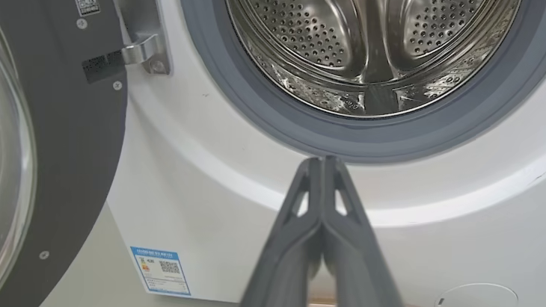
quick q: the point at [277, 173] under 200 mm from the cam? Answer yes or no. No
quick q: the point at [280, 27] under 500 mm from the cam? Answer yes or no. No
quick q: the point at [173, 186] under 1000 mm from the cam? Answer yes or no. Yes
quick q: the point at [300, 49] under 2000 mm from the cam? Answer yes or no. Yes
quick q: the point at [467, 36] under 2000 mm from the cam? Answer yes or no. Yes
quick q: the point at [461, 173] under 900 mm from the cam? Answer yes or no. Yes
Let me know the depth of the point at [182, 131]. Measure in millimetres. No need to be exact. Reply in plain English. I'd estimate 427 mm.
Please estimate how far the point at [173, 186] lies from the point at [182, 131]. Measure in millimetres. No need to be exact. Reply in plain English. The distance is about 71 mm.
